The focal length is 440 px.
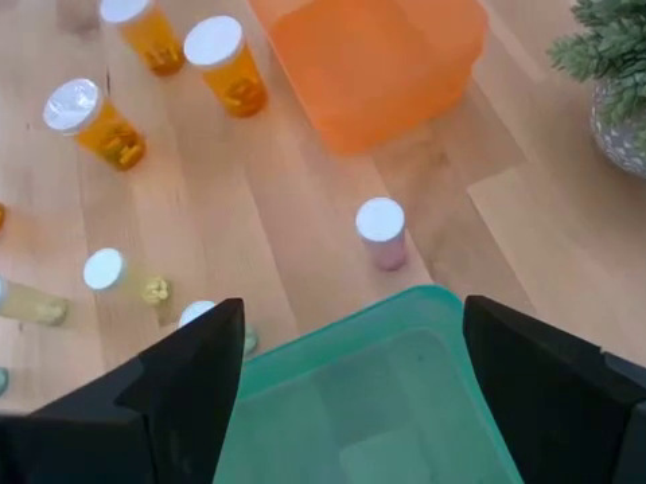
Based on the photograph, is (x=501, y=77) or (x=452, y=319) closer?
(x=452, y=319)

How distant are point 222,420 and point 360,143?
25.7 centimetres

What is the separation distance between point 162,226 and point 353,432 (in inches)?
8.23

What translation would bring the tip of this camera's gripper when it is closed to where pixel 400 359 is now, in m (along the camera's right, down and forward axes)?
(0.038, 0.054, 0.160)

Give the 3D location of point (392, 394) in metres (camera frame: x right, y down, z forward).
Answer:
(0.042, 0.092, 0.263)

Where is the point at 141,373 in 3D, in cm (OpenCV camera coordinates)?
(-2.8, 2.0, 6.7)

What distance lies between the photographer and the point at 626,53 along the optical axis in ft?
0.709

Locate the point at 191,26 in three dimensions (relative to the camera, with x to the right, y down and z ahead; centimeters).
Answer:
(-12.8, -21.1, 42.3)

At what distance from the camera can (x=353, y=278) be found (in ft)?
0.967

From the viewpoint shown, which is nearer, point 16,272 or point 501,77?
point 501,77

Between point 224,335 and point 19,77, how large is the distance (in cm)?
51.1

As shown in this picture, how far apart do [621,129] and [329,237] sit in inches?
7.36

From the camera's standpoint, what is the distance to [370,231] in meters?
0.237

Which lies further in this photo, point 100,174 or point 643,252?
point 100,174

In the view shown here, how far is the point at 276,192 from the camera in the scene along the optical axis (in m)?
0.332

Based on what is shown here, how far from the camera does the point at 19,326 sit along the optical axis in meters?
0.336

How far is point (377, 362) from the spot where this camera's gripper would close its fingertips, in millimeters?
174

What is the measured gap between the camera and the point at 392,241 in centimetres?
24.0

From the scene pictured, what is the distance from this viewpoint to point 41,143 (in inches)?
16.02

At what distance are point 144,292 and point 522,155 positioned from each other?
0.937 ft

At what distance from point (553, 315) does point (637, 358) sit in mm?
47

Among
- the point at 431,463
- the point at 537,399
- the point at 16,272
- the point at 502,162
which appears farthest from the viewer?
the point at 16,272

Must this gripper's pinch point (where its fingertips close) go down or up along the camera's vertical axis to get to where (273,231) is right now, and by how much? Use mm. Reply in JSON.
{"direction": "up", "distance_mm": 26}

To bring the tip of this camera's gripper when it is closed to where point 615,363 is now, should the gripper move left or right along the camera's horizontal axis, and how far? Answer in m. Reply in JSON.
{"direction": "right", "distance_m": 0.036}

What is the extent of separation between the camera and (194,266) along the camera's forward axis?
0.323m

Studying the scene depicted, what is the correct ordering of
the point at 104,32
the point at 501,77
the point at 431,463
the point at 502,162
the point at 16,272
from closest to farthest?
the point at 431,463, the point at 502,162, the point at 501,77, the point at 16,272, the point at 104,32

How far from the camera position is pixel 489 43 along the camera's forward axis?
342mm
